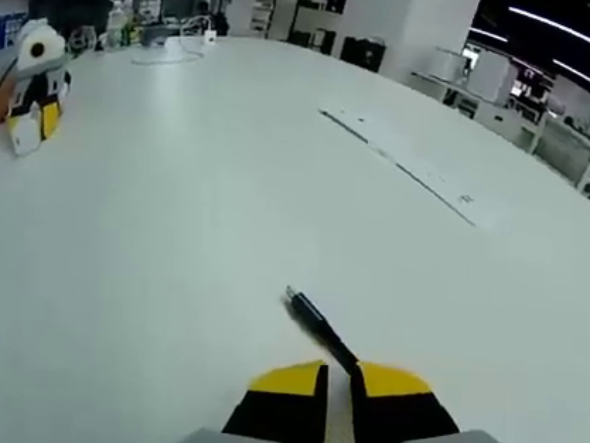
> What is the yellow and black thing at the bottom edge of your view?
Your gripper's fingers
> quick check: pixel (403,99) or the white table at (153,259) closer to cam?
white table at (153,259)
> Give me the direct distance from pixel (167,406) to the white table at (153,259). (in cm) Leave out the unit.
8.5
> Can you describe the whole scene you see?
I'm looking across a large white table in what looks like an office or lab, with a black cable connector near my yellow and black gripper fingers. Another white, black and yellow robotic device is at the left edge, and various items sit at the far end of the table. More furniture and strip lights are visible in the background at the right.
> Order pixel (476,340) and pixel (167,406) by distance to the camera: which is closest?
pixel (167,406)
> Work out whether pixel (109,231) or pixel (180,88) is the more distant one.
pixel (180,88)
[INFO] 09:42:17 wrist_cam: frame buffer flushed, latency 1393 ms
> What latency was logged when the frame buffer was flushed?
1393 ms
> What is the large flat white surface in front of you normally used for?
Working or putting things on
